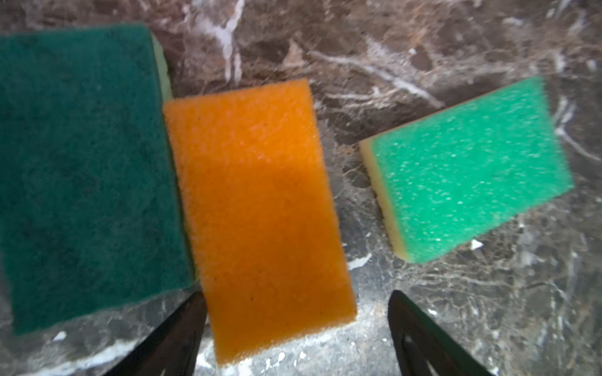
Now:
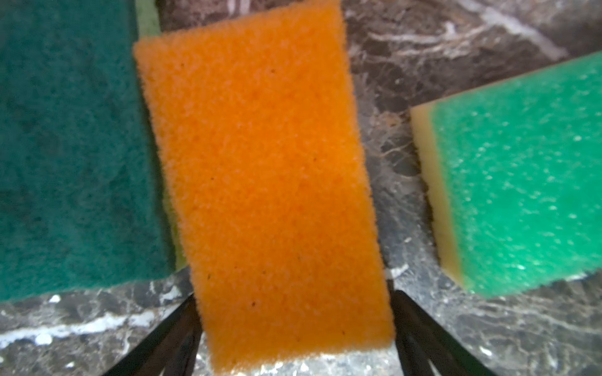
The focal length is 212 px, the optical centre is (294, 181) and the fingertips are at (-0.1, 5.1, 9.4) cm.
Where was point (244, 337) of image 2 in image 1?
[244, 327]
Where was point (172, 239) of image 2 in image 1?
[191, 252]
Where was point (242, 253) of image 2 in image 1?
[242, 257]
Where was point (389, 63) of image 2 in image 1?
[341, 112]
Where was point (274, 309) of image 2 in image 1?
[268, 301]
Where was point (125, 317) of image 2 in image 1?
[136, 340]
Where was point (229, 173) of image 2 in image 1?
[233, 196]
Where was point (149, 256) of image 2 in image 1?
[175, 268]
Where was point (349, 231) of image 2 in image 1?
[321, 234]
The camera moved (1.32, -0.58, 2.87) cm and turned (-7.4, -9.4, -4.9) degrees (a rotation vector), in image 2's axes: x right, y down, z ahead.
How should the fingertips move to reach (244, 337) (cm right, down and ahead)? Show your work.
In image 1: (244, 327)
Lens distortion: small
Without the rotation = (244, 327) rotated by (7.4, 9.4, 4.9) degrees = (272, 284)
Disparity in y = 284 - 337 = -53 px
Pixels from centre = 284 - 181 = 103 px
Depth = (focal length * move down - pixels from centre * move ahead) / disparity = (212 * (-0.58) - 103 * 2.87) / (-53) = (-122.96 - 295.61) / (-53) = -418.57 / (-53) = 7.9 cm
Right of the camera ~ -1.9 cm
Down from the camera ~ 5.5 cm
From the fingertips = (right, down, depth) - fingertips = (-1.9, 5.5, 7.9) - (-0.1, 5.1, 9.4) = (-1.8, 0.4, -1.5) cm
Between the fingers? yes
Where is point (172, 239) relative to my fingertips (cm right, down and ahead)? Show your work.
In image 1: (191, 252)
Lens distortion: small
Without the rotation = (191, 252) rotated by (7.4, 9.4, 4.9) degrees = (230, 213)
Disparity in x = 230 - 172 = 58 px
Pixels from centre = 230 - 294 = -64 px
Depth = (focal length * move right - pixels from centre * move ahead) / disparity = (212 * 1.32 - (-64) * 2.87) / 58 = (279.84 - (-183.68)) / 58 = 463.52 / 58 = 8.0 cm
Right of the camera ~ -4.6 cm
Down from the camera ~ 2.0 cm
From the fingertips = (right, down, depth) - fingertips = (-4.6, 2.0, 8.0) - (-0.1, 5.1, 9.4) = (-4.5, -3.1, -1.4) cm
Between the fingers? no
